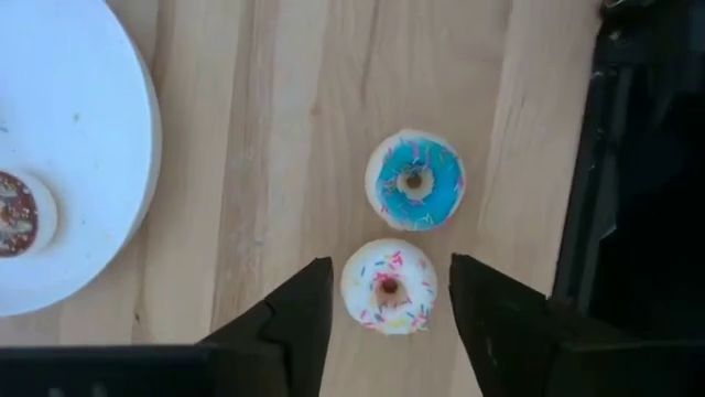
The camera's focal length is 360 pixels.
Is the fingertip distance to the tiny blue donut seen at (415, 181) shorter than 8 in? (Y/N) Y
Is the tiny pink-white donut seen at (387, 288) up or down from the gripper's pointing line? down
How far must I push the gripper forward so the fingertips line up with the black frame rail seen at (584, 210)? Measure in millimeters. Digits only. 86
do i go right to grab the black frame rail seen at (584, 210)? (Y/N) Y
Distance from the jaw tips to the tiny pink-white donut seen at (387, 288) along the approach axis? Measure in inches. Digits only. 2.6
